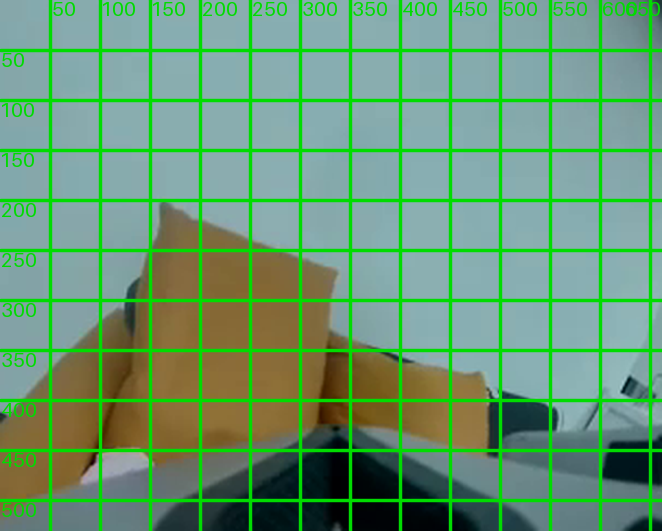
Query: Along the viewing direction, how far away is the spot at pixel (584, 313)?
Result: Its depth is about 103.4 cm.
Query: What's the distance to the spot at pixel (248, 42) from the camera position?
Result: 57.9 cm from the camera.
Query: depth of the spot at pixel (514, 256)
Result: It's 87.3 cm away.
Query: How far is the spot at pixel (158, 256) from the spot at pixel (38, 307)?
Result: approx 34.5 cm
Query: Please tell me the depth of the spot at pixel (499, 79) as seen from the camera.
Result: Maybe 75.8 cm.
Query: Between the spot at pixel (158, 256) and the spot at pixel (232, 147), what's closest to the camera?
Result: The spot at pixel (158, 256) is closest.
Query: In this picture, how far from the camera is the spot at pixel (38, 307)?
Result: 54.3 cm.
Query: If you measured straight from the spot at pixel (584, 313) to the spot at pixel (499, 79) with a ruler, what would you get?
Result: Straight line: 88.3 cm.
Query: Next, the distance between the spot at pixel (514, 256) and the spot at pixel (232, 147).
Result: They're about 79.3 cm apart.
